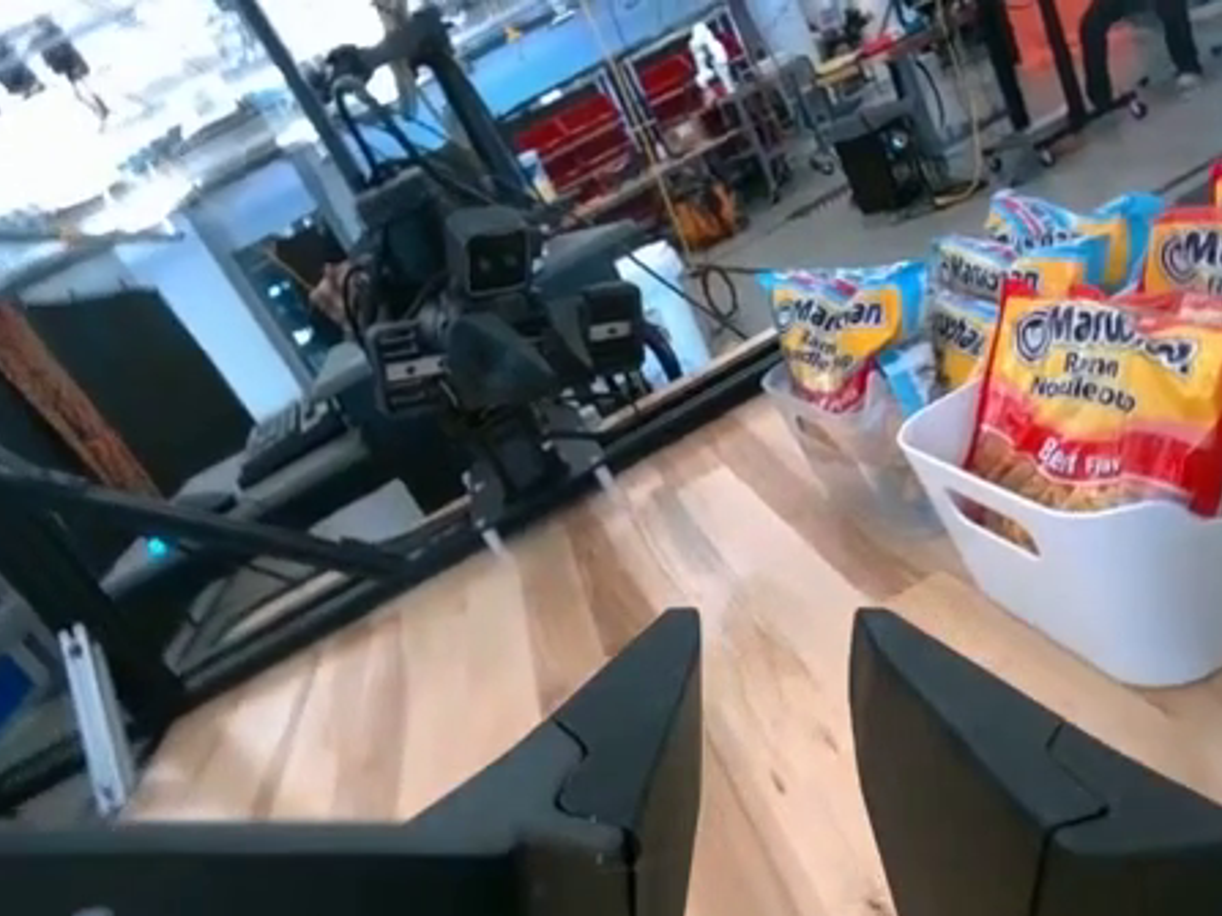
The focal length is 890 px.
In image terms, the vertical direction the packet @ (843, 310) must move to reach the white bin @ (867, 479) is down.
For the packet to be centred across the width of the image, it must move to the left.
